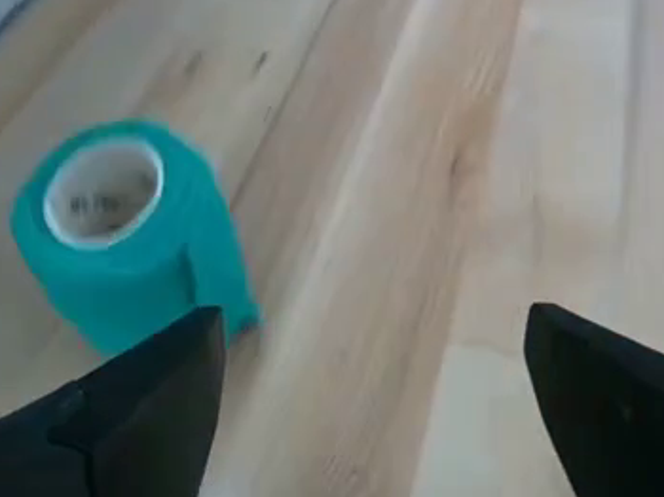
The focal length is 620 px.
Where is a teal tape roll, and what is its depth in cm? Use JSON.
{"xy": [124, 232], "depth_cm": 13.5}
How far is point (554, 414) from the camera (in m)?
0.10
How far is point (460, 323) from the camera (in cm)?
17.6
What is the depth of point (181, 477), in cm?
8.3
